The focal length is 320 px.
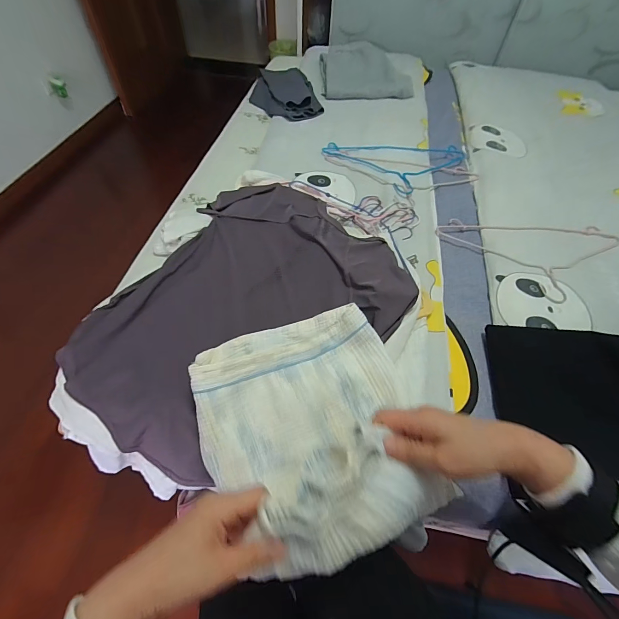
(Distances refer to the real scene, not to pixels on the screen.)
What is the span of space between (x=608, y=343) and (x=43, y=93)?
8.319 ft

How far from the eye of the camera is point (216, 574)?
0.26 m

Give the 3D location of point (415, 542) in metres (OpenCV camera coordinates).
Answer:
(0.158, 0.346, 0.481)

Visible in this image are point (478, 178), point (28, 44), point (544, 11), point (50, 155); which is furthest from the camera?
point (50, 155)

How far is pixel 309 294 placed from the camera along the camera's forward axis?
551 mm

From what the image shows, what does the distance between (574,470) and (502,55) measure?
1975 mm

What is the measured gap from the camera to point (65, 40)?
1.70m

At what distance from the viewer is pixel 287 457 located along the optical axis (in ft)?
1.43

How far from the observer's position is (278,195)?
0.68 m

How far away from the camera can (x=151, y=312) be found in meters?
0.58

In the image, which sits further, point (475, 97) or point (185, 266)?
point (475, 97)

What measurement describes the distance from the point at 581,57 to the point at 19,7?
2587 mm

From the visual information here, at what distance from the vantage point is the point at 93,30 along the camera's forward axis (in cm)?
171.7

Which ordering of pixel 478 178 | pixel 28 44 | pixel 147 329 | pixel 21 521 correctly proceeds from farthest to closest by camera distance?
pixel 28 44 → pixel 21 521 → pixel 478 178 → pixel 147 329

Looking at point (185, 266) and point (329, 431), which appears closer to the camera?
point (329, 431)

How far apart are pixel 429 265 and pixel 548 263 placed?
230 mm

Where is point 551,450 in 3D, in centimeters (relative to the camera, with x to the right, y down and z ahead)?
(20.5, 11.9, 27.5)

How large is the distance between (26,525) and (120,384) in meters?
0.88

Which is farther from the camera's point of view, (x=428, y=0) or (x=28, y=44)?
(x=28, y=44)

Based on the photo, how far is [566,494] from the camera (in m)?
0.26

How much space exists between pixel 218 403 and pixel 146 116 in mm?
2467

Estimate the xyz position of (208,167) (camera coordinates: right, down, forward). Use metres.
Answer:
(-0.272, -0.382, 0.876)

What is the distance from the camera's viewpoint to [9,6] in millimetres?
1466
